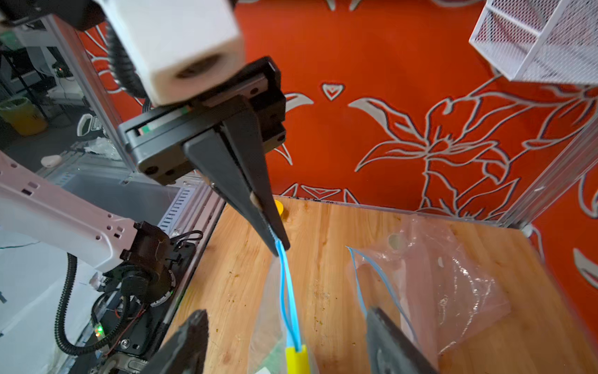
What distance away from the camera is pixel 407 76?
0.44m

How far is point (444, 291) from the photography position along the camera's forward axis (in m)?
0.47

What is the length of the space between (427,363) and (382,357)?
1.9 cm

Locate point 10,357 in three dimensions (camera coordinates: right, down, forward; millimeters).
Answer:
(-477, 263, 362)

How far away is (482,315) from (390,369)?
1.647 feet

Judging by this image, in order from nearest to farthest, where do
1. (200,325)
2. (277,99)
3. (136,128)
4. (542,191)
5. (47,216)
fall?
(200,325), (136,128), (277,99), (47,216), (542,191)

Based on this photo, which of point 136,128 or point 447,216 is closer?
point 136,128

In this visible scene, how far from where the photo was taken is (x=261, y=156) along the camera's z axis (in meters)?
0.14

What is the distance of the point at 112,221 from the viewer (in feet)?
1.04

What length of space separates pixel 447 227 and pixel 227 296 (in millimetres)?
505

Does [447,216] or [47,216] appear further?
[447,216]

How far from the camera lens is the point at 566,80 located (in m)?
0.27

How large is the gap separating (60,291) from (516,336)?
842 millimetres

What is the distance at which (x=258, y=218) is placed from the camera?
13.9cm

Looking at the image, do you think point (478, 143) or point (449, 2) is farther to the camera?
point (478, 143)

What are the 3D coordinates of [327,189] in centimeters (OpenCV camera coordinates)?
(7.7, 0.6, 65.5)

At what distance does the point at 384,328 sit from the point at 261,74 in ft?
0.49

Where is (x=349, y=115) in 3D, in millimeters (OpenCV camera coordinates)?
(106, -142, 506)

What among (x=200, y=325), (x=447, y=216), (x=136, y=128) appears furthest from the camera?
(x=447, y=216)

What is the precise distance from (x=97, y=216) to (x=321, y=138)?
0.43 meters

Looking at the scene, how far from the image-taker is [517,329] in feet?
1.42

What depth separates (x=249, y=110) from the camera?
0.466ft

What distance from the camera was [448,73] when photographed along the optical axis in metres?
0.43
